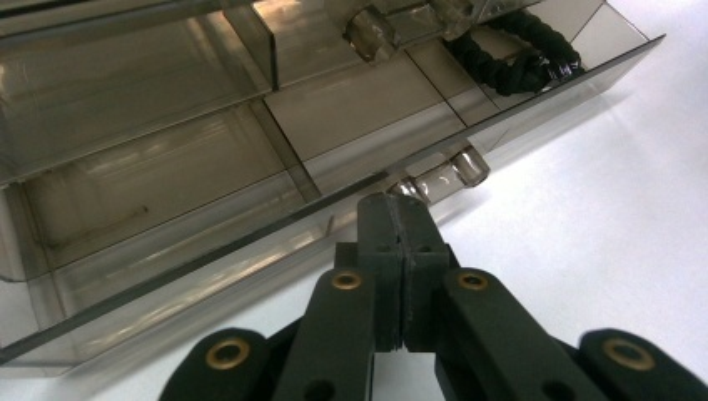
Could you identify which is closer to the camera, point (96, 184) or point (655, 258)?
point (96, 184)

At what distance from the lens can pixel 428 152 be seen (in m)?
0.10

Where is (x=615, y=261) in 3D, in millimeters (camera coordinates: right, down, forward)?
(98, 23, 135)

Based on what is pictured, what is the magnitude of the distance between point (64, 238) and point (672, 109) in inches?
10.17

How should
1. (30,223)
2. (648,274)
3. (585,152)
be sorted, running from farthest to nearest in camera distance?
1. (585,152)
2. (648,274)
3. (30,223)

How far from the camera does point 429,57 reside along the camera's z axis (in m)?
0.16

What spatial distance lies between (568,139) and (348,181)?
0.10m

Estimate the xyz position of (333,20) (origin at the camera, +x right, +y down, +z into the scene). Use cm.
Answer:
(-0.5, -4.2, 8.5)

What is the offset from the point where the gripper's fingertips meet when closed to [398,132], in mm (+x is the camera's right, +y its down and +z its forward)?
(8, -34, 30)

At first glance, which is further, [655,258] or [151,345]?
[655,258]

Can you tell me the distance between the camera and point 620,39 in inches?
6.13

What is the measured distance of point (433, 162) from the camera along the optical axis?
0.10 m

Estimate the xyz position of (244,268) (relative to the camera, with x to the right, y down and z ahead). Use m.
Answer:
(-0.031, 0.019, 0.102)

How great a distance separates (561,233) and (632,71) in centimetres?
11.2

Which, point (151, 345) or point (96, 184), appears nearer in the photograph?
point (151, 345)

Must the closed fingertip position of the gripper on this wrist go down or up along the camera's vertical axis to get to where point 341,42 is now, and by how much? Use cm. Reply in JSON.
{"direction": "up", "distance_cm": 4.7}

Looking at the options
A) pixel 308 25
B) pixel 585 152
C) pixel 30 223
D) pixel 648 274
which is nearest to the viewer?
pixel 308 25

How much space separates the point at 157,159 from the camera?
11.6 centimetres

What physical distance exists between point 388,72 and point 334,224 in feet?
0.27

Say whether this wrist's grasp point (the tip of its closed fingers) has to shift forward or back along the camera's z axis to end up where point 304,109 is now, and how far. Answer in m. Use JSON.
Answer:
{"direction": "forward", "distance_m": 0.027}

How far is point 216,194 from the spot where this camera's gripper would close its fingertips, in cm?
5.7

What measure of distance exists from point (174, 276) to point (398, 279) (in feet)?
0.16

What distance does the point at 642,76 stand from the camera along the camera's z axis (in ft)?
0.60

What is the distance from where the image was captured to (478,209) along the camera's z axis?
0.442 ft

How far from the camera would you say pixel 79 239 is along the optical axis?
0.354ft

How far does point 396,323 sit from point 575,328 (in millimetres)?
85

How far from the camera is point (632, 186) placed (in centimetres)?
15.1
